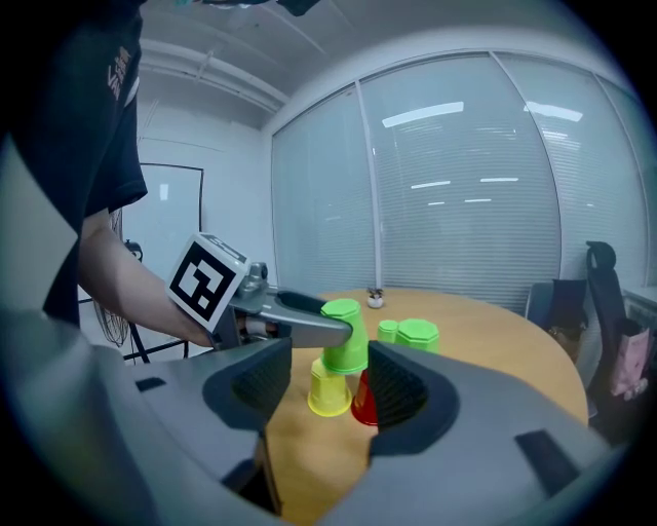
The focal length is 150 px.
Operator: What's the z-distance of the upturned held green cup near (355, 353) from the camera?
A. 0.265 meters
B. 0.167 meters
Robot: B
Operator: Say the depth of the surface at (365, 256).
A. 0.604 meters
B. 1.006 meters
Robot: B
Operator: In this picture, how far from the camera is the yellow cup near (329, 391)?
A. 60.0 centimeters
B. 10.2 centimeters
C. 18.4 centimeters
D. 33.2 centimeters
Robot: C
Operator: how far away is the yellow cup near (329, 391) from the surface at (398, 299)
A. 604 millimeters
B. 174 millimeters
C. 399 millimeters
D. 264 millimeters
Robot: A
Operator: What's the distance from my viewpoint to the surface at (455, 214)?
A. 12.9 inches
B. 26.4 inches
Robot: B
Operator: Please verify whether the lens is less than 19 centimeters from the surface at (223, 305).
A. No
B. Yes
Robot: B
